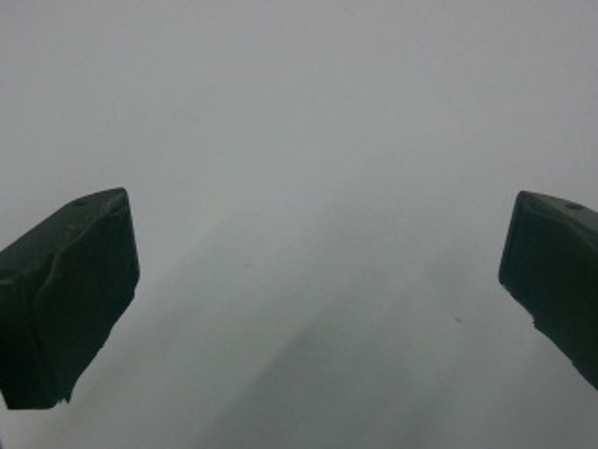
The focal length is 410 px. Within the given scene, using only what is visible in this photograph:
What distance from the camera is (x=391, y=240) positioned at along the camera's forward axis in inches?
5.72

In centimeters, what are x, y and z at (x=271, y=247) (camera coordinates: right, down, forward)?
(-1.0, 0.9, 15.1)

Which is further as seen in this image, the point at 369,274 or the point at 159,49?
the point at 159,49

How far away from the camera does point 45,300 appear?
0.063m

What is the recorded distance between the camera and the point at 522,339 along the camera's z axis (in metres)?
0.121

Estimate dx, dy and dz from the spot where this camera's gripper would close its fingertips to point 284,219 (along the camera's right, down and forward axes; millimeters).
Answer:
(-13, -4, 45)

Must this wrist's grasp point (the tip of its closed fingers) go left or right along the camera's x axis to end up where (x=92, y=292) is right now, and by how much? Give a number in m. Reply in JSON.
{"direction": "left", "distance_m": 0.046}

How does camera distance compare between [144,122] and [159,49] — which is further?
[159,49]

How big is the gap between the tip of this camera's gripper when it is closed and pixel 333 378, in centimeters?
4.6

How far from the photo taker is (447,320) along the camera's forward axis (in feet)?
0.417

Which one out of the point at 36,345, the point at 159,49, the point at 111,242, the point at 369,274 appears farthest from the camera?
the point at 159,49

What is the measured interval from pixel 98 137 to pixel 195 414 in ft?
0.479

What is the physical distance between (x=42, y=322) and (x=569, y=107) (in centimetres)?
19.3

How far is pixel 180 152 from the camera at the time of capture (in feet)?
0.610

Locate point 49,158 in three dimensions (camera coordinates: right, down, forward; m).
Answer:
(-0.125, -0.033, 0.199)

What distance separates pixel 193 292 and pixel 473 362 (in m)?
0.094

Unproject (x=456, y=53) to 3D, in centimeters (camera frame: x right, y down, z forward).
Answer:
(7.5, -8.2, 19.4)

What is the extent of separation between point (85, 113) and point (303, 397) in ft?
0.610

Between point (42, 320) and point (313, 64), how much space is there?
17.9cm

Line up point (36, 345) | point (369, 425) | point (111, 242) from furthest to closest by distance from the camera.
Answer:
point (369, 425) → point (111, 242) → point (36, 345)

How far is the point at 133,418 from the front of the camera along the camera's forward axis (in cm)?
12.5

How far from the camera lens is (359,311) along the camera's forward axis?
13.3 centimetres

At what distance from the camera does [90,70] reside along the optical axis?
237 millimetres

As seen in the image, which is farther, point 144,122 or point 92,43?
point 92,43

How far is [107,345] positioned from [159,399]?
0.095 feet

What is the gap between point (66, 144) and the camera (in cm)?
20.2

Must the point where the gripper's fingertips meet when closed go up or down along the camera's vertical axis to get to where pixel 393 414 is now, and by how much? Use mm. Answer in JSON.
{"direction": "down", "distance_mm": 52}
